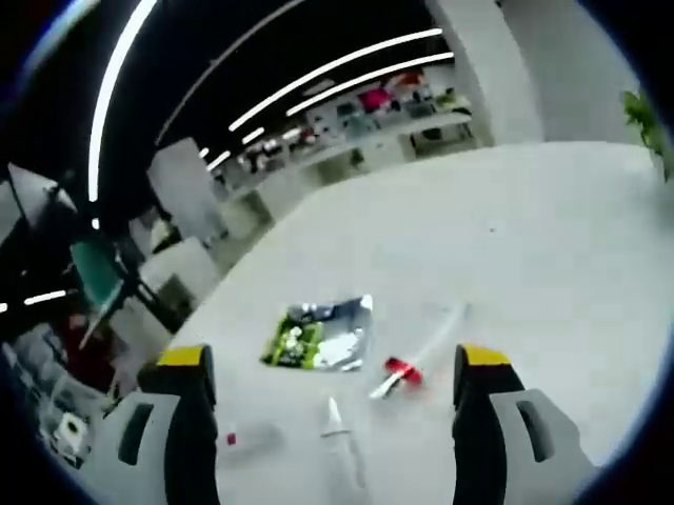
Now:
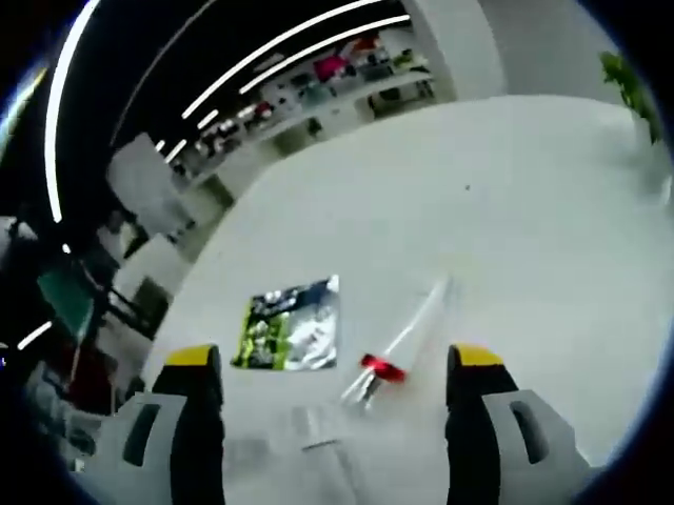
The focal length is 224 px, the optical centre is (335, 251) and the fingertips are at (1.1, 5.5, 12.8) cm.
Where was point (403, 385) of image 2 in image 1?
[422, 389]
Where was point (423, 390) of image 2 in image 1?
[439, 395]
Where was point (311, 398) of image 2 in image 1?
[334, 395]
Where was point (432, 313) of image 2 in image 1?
[453, 331]
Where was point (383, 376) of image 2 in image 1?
[406, 376]
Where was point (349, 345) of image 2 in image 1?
[376, 354]
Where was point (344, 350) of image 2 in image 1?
[372, 358]
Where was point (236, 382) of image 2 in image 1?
[263, 378]
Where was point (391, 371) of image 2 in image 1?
[410, 375]
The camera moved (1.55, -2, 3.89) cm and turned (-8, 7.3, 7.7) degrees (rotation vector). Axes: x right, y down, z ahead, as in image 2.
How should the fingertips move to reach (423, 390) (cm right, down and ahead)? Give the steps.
Match in image 1: (439, 395)
Lens distortion: large, but it mostly cancels out here
With the camera's turn undone = (439, 395) rotated by (8, -7.3, -7.7) degrees = (414, 337)
Parallax in y = 337 - 390 = -53 px
Pixels from centre = 337 - 251 = 86 px
Depth = (focal length * move down - pixels from centre * move ahead) / parallax = (224 * (-2) - 86 * 3.89) / (-53) = (-448 - 334.54) / (-53) = -782.54 / (-53) = 14.8 cm
Right of the camera ≈ 7.3 cm
Down from the camera ≈ 11.6 cm
From the fingertips = (right, down, depth) - fingertips = (7.3, 11.6, 14.8) - (1.1, 5.5, 12.8) = (6.2, 6.1, 2.0) cm
Would the fingertips close on that exact spot? no
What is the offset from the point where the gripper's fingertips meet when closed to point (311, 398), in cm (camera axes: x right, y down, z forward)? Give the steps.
Match in image 1: (334, 395)
Lens distortion: large, but it mostly cancels out here
With the camera's turn undone = (334, 395) rotated by (8, -7.3, -7.7) degrees = (322, 355)
Parallax in y = 355 - 398 = -43 px
Pixels from centre = 355 - 251 = 104 px
Depth = (focal length * move down - pixels from centre * move ahead) / parallax = (224 * (-2) - 104 * 3.89) / (-43) = (-448 - 404.56) / (-43) = -852.56 / (-43) = 19.8 cm
Right of the camera ≈ -2.5 cm
Down from the camera ≈ 15.5 cm
From the fingertips = (right, down, depth) - fingertips = (-2.5, 15.5, 19.8) - (1.1, 5.5, 12.8) = (-3.6, 10.0, 7.0) cm
Would the fingertips close on that exact spot? no
